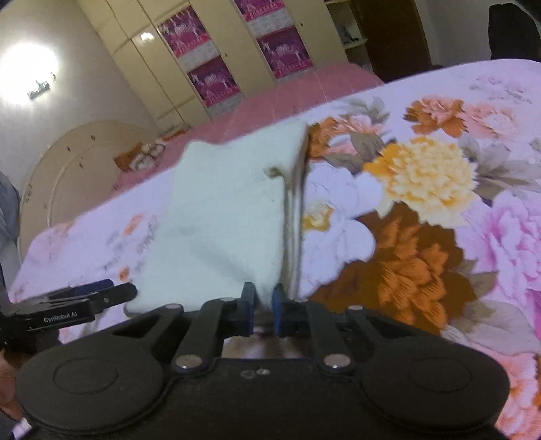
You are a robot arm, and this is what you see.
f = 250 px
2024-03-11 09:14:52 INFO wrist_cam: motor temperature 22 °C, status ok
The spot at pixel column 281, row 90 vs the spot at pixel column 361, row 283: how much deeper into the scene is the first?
1.33 m

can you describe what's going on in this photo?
a black gripper is pinching a pale folded cloth over a bed with a floral cover. behind it there's a cream wardrobe with purple patterned panels, and part of another black device shows at the left edge.

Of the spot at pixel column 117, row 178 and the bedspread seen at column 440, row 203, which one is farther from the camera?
the spot at pixel column 117, row 178

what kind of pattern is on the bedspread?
it has a print of big flowers with leaves.

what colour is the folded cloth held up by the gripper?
white or pale grey

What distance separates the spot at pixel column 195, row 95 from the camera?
2.10 m

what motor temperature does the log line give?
22 °C

